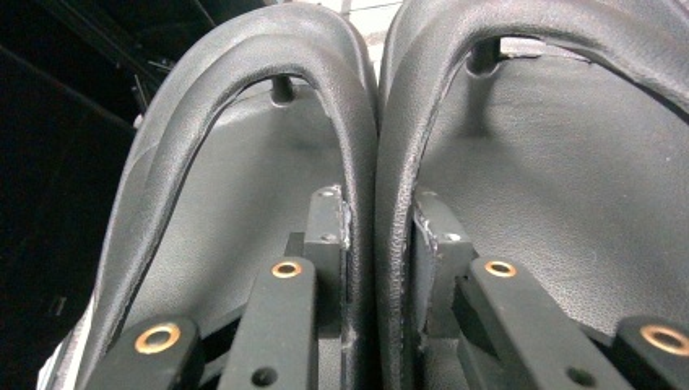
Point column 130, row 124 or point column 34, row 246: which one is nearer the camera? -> Point column 34, row 246.
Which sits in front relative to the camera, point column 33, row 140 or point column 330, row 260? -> Point column 330, row 260.
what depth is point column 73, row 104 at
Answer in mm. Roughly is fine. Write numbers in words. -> One thousand forty-nine millimetres.
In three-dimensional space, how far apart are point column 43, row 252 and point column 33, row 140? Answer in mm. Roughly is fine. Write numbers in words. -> Three hundred sixteen millimetres.
